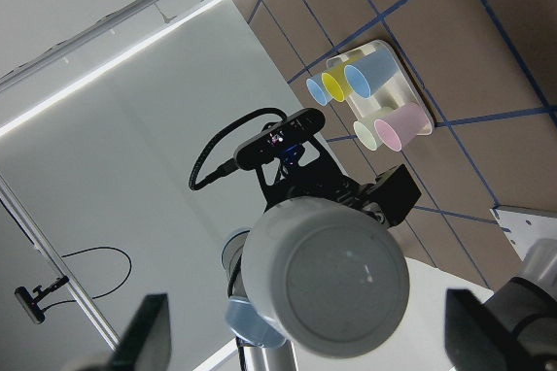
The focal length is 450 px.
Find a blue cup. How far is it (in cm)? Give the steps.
Position in the image: (315, 85)
Edge pixels: (313, 75), (324, 105)
Span in pixels = √((324 − 313)² + (105 − 75)²) = 32 px
Real span ≈ 7.9 cm
Depth = focal length × real span ÷ span in pixels = 450 × 7.9 ÷ 32 = 111.1 cm
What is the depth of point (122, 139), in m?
2.49
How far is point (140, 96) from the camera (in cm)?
251.1
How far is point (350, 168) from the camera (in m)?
1.50
